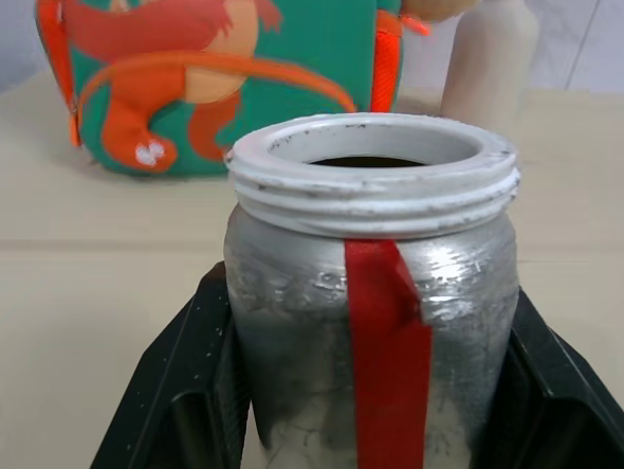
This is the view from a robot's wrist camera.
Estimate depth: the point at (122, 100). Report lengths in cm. Approximately 26.1 cm
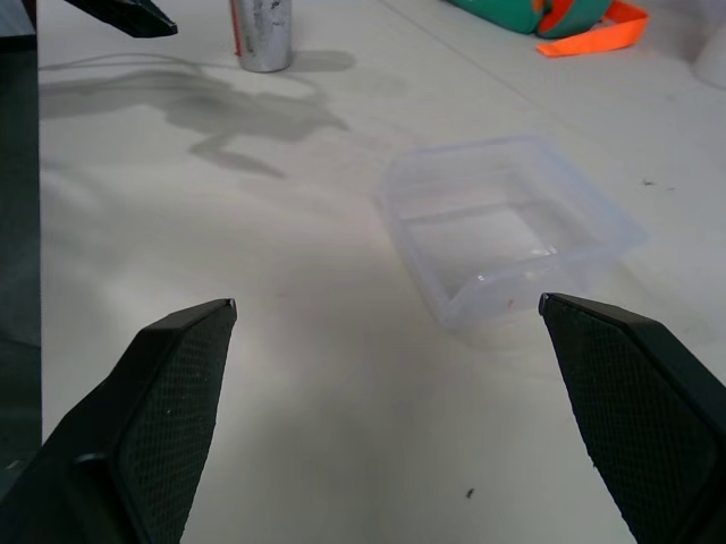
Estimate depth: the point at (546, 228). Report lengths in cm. Approximately 29.1 cm
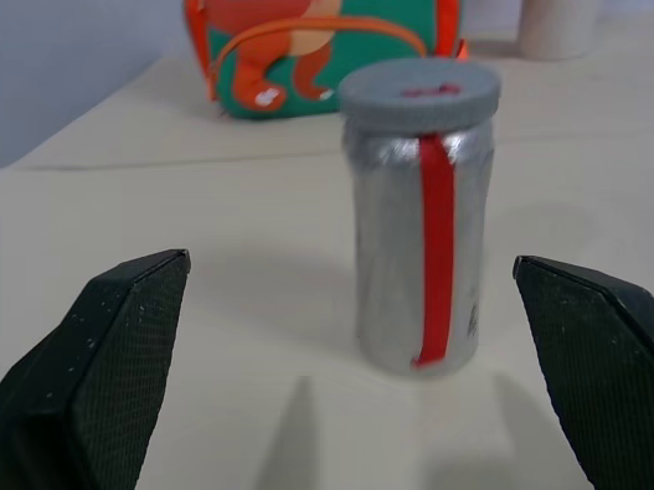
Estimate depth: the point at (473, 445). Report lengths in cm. Approximately 16.4 cm
